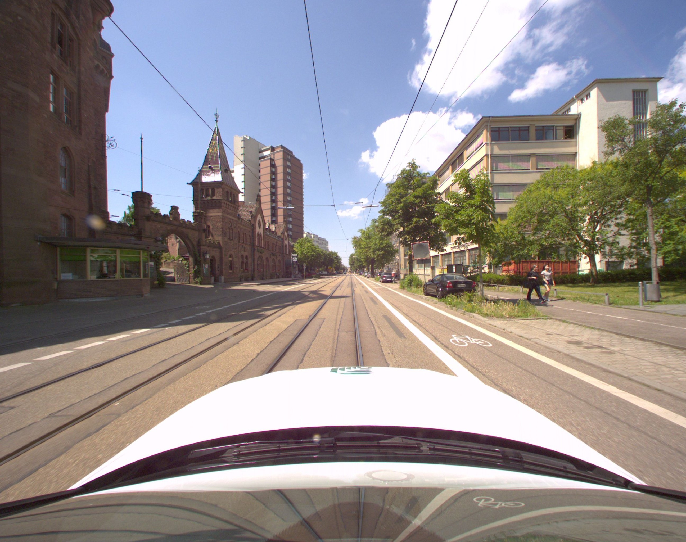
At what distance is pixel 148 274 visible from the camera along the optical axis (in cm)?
1604

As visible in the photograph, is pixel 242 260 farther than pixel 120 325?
Yes

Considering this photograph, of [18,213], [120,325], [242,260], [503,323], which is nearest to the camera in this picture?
[503,323]

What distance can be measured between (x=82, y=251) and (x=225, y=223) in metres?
18.1

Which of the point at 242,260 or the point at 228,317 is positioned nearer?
the point at 228,317

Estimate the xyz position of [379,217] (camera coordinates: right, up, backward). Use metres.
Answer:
(2.91, 4.78, -23.77)

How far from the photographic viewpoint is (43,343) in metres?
6.11

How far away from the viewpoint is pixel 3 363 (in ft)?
15.4

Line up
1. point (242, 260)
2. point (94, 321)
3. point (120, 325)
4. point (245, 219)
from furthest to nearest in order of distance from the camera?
point (245, 219) → point (242, 260) → point (94, 321) → point (120, 325)

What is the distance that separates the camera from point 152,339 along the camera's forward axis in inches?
243

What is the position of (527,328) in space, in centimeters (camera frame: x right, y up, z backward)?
(482, -155, -687)

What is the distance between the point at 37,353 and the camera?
17.2 ft

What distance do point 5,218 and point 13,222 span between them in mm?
257

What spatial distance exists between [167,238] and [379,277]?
27.4m

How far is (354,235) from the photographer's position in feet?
199

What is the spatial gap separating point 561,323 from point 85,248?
20.7 metres

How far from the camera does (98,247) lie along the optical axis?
13.4 m

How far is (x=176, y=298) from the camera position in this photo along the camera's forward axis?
1554 centimetres

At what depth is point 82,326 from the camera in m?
7.97

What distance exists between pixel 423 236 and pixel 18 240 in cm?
2205

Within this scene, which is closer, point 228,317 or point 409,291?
point 228,317

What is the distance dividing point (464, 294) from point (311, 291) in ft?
38.9

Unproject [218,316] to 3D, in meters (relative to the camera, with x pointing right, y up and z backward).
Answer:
(-4.64, -1.66, -9.21)
